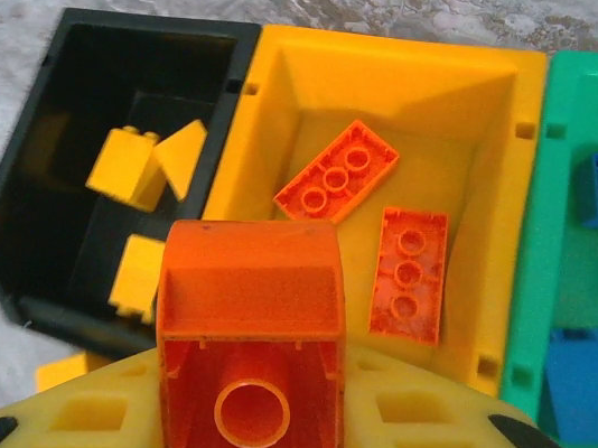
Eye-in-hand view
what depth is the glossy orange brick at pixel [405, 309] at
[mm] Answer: It's 209 mm away.
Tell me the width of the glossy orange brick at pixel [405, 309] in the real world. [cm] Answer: Close to 3.1 cm.
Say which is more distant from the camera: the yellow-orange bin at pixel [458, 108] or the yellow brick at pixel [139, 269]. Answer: Looks like the yellow brick.
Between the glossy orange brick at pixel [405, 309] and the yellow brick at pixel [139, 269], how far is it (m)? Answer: Estimated: 0.139 m.
